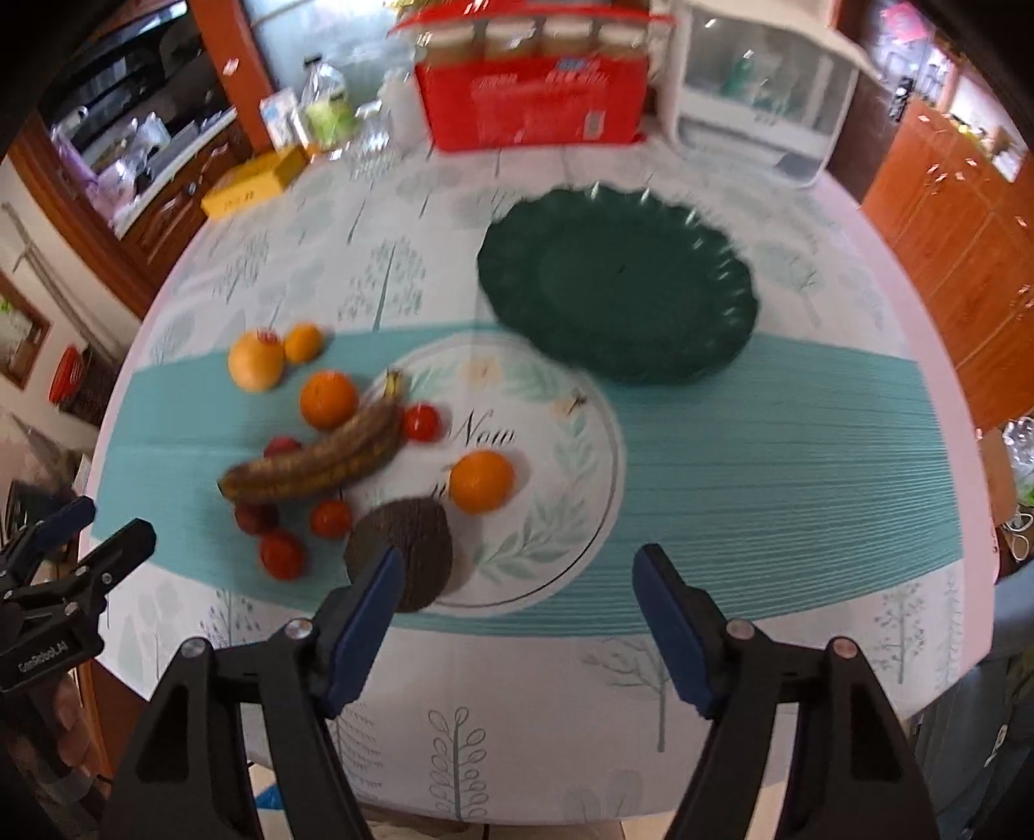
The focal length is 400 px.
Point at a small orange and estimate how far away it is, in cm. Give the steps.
Location: (483, 477)
Opposite edges: (448, 482), (514, 482)
Apparent size = 514 - 448 = 66 px
Real size: about 3.8 cm
Distance = focal length * real size / apparent size = 400 * 3.8 / 66 = 23.0 cm
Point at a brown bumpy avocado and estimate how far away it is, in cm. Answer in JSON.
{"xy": [414, 526], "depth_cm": 20.5}
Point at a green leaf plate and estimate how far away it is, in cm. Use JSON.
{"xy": [622, 287], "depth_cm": 30.6}
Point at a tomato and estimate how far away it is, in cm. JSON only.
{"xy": [282, 552], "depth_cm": 22.2}
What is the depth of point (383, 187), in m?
0.409
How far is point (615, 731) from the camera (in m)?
0.193
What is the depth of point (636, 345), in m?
0.283
